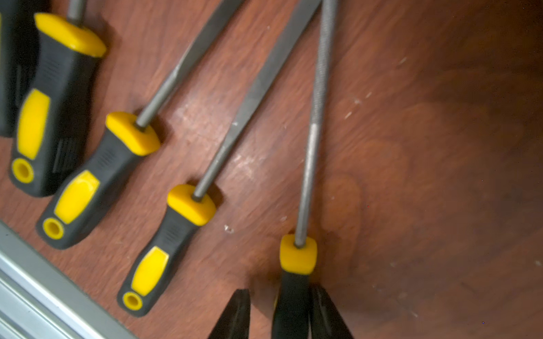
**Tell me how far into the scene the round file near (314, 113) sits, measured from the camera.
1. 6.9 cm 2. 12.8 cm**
1

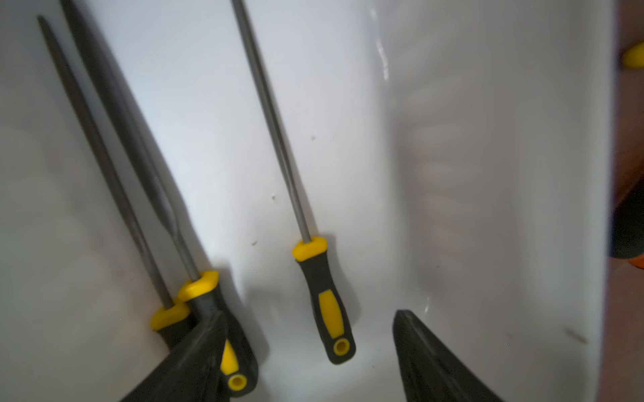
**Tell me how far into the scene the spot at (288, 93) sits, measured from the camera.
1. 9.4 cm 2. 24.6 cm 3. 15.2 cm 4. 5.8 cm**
1

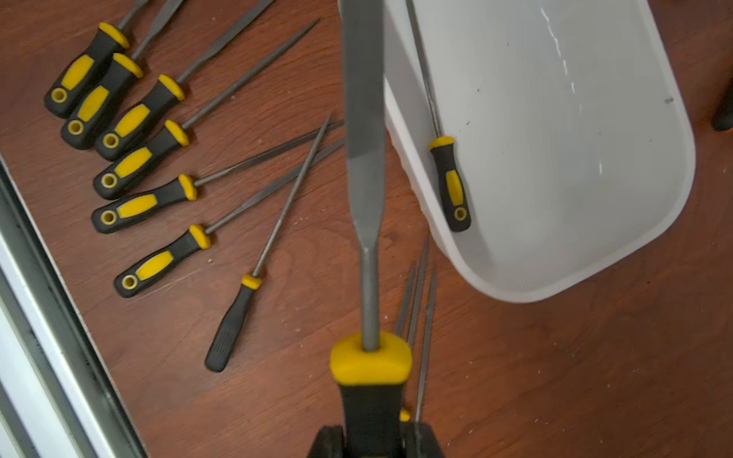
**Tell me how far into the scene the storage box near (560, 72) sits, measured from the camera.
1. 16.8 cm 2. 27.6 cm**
2

